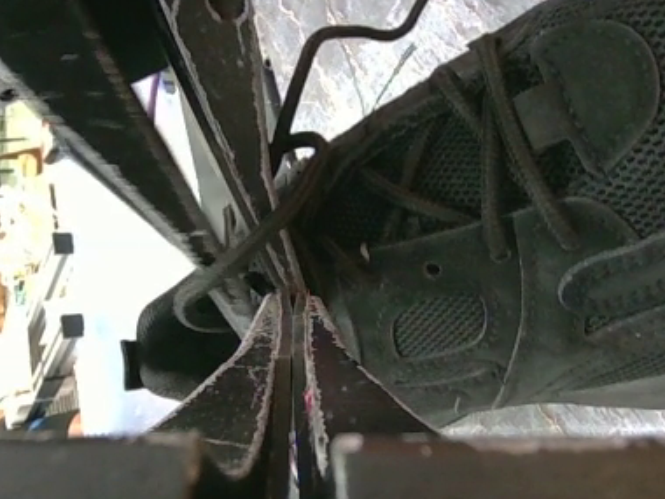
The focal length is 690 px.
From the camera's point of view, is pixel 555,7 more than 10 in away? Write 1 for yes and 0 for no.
0
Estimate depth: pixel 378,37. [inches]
11.8
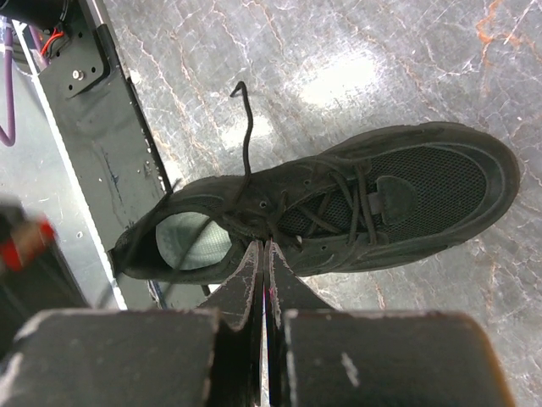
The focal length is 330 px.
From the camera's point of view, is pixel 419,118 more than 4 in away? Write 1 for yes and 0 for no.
1
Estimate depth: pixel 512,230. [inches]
9.4
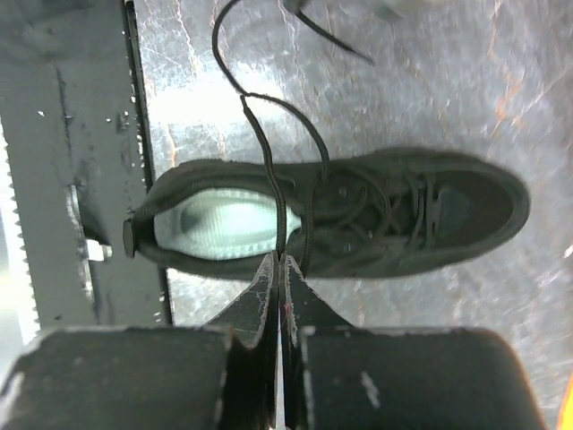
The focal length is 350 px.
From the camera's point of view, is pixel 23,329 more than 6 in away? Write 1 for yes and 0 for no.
1
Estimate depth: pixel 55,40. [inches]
11.2
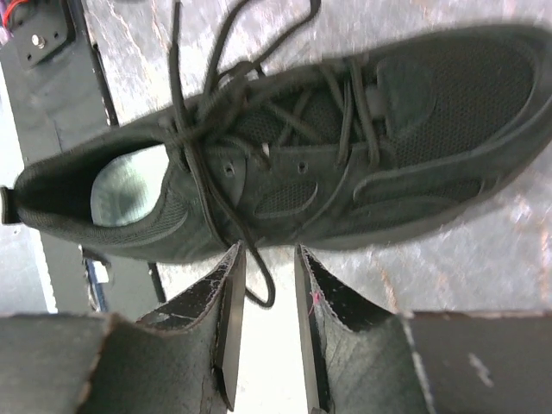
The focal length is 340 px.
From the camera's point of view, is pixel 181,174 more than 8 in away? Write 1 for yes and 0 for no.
0
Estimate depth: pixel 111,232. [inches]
6.8
